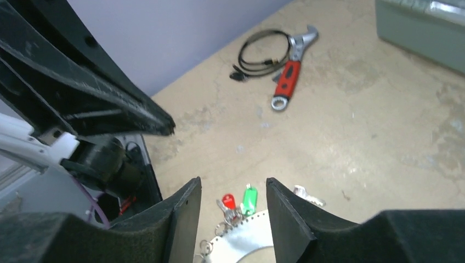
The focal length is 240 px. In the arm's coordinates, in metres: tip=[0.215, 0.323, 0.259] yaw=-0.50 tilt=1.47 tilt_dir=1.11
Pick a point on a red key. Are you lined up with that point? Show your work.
Red key: at (228, 201)
Spot straight below the gripper: (298, 252)
Gap right in the picture ≈ -0.106 m
Gap up in the picture ≈ 0.087 m
Picture right, in the arm's axes = (cos(yaw), sin(yaw)) = (cos(-0.50), sin(-0.50)) = (0.878, -0.479)
Picture up, in the arm's axes = (-sin(yaw), cos(yaw)) = (0.479, 0.878)
Move = gap right × picture right + gap up × picture up = -0.106 × (0.878, -0.479) + 0.087 × (0.479, 0.878) = (-0.051, 0.127) m
Target = tip + move = (0.215, 0.323) + (-0.051, 0.127) = (0.164, 0.450) m
Distance to move = √((-0.051)² + 0.127²) = 0.137 m
Lined up (within 0.02 m)? 0.137 ≥ 0.02, so no
